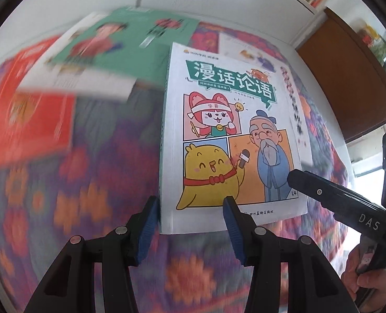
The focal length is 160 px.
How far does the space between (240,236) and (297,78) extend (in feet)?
1.144

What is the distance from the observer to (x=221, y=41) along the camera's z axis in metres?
0.219

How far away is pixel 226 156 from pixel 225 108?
51 millimetres

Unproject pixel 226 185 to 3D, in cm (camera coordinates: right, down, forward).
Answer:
(2.8, 2.5, 13.2)

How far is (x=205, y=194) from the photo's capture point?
126mm

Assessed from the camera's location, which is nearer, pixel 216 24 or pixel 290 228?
pixel 290 228

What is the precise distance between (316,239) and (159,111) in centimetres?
26.7

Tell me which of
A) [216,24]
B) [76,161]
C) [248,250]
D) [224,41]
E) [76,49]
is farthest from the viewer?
[216,24]

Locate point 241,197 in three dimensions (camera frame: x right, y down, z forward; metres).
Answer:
(0.042, 0.035, 0.133)

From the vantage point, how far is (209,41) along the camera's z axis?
0.212m

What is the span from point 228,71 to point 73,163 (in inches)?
7.83

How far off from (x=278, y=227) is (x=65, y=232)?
20.9 centimetres

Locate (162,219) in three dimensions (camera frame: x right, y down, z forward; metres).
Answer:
(-0.023, 0.046, 0.112)

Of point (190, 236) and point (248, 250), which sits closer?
point (248, 250)

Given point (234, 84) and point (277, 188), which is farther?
point (234, 84)

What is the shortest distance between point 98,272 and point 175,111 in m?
0.159

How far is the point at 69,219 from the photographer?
0.097m

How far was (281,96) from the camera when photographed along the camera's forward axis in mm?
202

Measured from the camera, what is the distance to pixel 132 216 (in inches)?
3.45

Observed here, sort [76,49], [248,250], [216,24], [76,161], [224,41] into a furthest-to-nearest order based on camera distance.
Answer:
[216,24], [224,41], [76,49], [76,161], [248,250]

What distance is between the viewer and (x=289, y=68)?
0.268 meters

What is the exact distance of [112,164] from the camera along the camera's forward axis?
0.401 feet

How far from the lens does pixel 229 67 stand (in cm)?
18.3
